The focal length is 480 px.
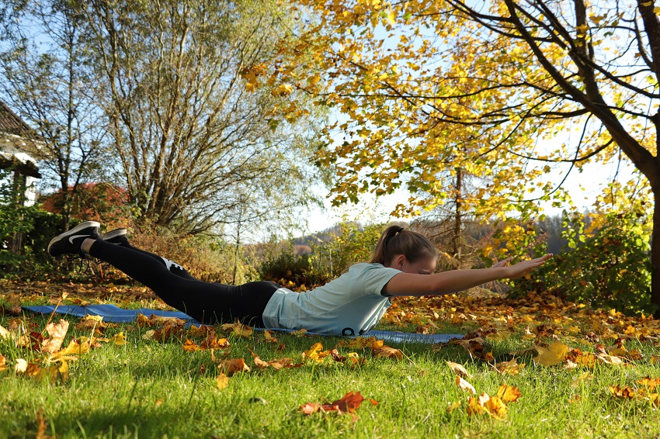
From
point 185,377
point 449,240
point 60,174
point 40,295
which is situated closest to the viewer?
point 185,377

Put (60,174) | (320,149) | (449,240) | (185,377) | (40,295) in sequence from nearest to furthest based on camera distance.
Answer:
(185,377), (40,295), (320,149), (60,174), (449,240)

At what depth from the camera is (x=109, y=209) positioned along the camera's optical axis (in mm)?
10516

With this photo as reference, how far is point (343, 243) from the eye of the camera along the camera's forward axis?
38.9 ft

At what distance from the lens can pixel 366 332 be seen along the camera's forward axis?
11.3ft

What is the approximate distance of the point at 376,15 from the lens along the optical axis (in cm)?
576

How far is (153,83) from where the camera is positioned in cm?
1316

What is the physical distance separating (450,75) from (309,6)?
2274 millimetres

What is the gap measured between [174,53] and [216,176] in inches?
140

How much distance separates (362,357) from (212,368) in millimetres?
676

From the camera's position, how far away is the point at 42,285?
27.5 ft

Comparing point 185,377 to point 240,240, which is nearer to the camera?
point 185,377

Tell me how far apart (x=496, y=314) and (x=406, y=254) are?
11.6 ft

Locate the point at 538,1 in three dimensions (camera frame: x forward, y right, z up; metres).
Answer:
(5.91, 2.55, 2.67)

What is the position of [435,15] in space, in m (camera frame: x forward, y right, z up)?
(6.54, 1.43, 2.76)

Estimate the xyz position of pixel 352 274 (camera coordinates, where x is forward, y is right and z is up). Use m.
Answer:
(2.90, 0.14, -0.33)

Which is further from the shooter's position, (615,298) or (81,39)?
(81,39)

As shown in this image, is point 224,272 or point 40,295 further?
point 224,272

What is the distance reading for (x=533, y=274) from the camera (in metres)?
8.70

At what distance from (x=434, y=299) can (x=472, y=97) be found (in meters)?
3.46

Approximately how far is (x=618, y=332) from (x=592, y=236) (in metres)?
4.38

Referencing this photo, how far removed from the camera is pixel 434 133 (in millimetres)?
7008

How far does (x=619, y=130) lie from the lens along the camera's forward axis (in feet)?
22.4
